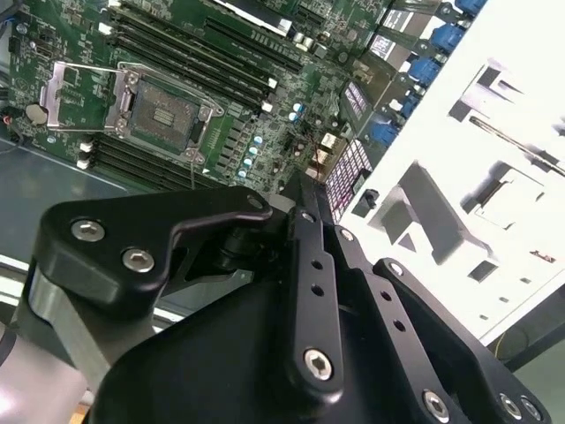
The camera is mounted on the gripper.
Point (274, 81) appears at a camera distance of 11.8 in.
Relative to the camera, point (77, 174) sits at a depth of 14.2 in.
As far as I can tell, point (76, 213) is 2.9 in from the camera.
